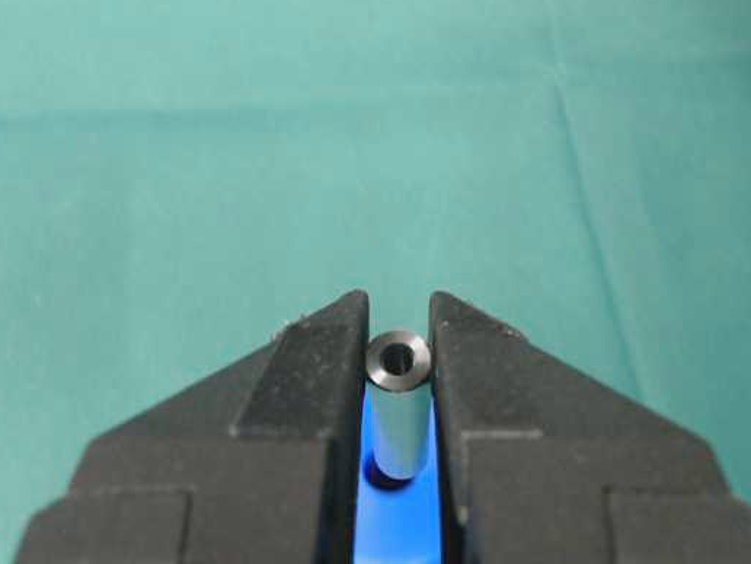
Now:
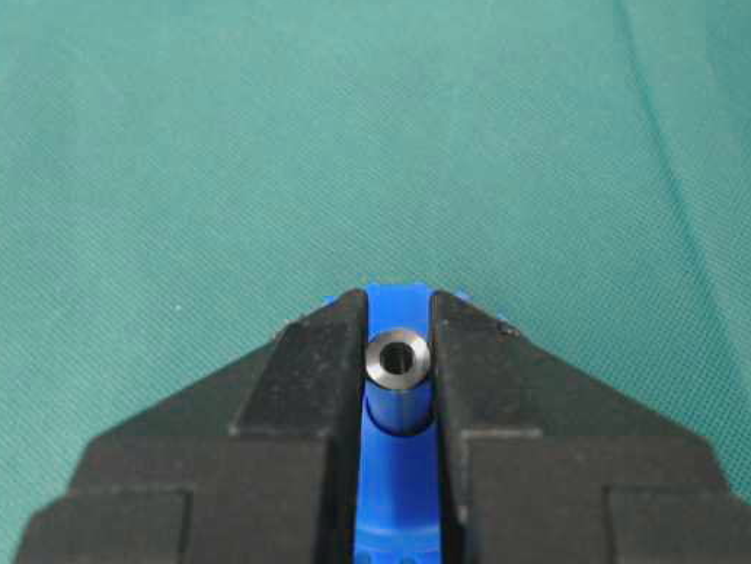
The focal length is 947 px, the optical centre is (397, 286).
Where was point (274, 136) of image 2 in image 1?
[290, 251]
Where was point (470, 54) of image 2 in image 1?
[449, 186]
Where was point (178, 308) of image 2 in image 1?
hidden
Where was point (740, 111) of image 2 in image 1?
[665, 236]
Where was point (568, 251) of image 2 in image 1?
hidden
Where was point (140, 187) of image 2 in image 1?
[181, 291]
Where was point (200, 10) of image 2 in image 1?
[230, 146]
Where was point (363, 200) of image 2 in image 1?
hidden
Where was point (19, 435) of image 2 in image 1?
hidden
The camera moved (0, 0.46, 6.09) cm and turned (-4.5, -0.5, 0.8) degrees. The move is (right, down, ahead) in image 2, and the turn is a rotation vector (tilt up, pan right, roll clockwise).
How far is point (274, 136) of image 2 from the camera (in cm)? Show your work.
In image 1: (290, 251)
Lens distortion: small
Corrected for the turn = (290, 251) rotated by (4.5, 0.5, -0.8) degrees = (297, 178)
Disparity in y = 178 - 136 = 42 px
Pixels from centre = 178 - 286 = -108 px
Depth = (focal length × move down - pixels from centre × move ahead) / disparity = (947 × 0.46 - (-108) × 6.09) / 42 = (435.62 - (-657.72)) / 42 = 1093.34 / 42 = 26.0 cm
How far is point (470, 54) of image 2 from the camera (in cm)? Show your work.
In image 1: (449, 186)
Lens distortion: small
Corrected for the turn = (449, 186) rotated by (4.5, 0.5, -0.8) degrees = (456, 109)
Disparity in y = 109 - 54 = 55 px
Pixels from centre = 109 - 286 = -177 px
Depth = (focal length × move down - pixels from centre × move ahead) / disparity = (947 × 0.46 - (-177) × 6.09) / 55 = (435.62 - (-1077.93)) / 55 = 1513.55 / 55 = 27.5 cm
